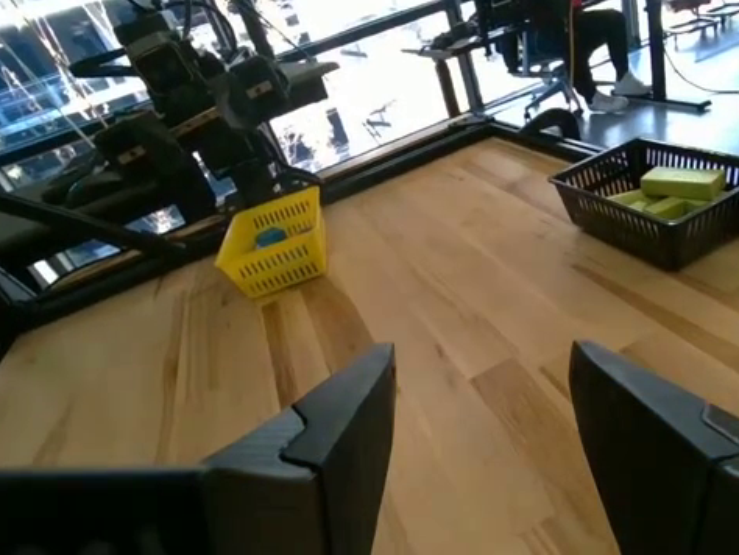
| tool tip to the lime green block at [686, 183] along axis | 324 millimeters |
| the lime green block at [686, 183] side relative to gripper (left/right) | right |
